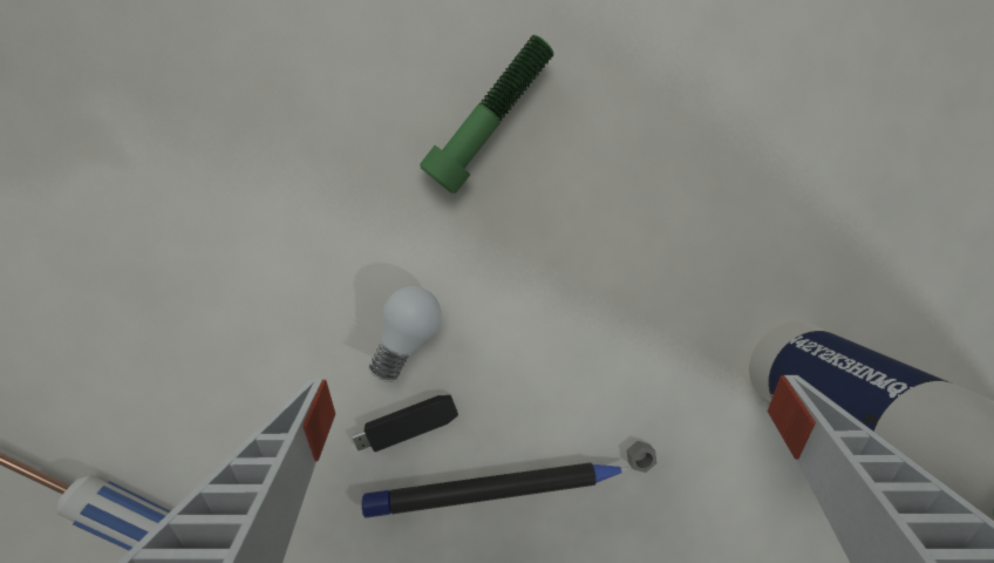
Q1. Must the end effector translate rightward to align with the bulb?
(A) Yes
(B) No
A1. B

Q2. Must the end effector translate rightward to align with the bolt?
(A) Yes
(B) No
A2. B

Q3. Must the end effector translate rightward to align with the pen?
(A) No
(B) Yes
A3. A

